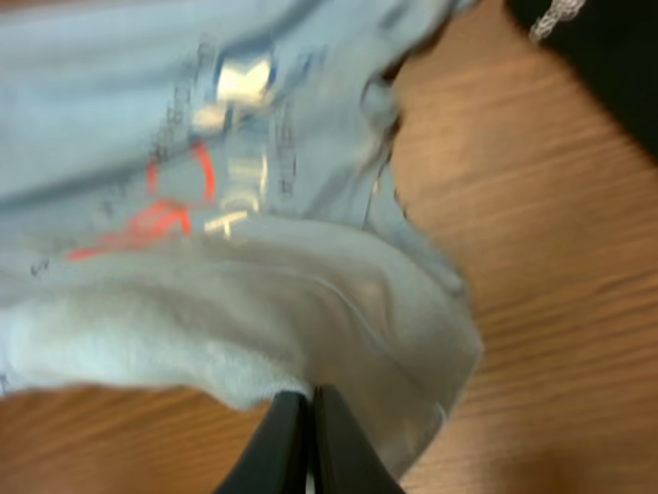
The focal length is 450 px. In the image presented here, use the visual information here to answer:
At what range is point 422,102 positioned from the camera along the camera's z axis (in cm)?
31.9

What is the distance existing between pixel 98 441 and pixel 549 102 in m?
0.457

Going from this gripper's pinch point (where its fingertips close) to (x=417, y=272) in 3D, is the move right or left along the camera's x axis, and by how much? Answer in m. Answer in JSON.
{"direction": "right", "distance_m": 0.066}

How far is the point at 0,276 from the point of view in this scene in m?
0.375

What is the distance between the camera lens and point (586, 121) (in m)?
0.295

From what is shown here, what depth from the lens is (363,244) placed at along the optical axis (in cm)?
32.2

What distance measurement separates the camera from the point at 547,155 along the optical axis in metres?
0.301

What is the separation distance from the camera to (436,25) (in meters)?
0.315

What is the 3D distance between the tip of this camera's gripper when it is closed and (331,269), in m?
0.226

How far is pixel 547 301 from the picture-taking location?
30.2 centimetres

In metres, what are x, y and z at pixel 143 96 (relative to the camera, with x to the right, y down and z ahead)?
(-0.154, -0.125, 0.360)

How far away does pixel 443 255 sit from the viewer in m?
0.317

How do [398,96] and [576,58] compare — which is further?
[398,96]

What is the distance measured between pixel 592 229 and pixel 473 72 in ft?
0.433

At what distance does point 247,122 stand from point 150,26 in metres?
0.117

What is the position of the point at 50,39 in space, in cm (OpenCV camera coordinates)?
(-24.5, -18.2, 37.5)

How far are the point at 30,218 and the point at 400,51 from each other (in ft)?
1.137

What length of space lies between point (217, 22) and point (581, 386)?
1.211ft

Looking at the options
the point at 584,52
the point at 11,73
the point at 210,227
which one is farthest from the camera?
the point at 11,73

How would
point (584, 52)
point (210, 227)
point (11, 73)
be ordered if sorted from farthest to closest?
1. point (11, 73)
2. point (210, 227)
3. point (584, 52)

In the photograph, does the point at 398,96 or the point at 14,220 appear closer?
the point at 398,96

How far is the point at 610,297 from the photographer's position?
0.960 feet

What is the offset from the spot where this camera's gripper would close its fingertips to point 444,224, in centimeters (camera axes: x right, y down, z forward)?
(8.6, -5.0, 22.2)

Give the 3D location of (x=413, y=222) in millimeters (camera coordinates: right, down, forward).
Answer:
(60, -17, 322)

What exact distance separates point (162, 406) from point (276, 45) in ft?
1.017

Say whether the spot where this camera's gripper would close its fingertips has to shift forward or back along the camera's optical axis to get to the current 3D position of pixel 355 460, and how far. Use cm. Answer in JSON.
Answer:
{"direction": "back", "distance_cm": 3.3}
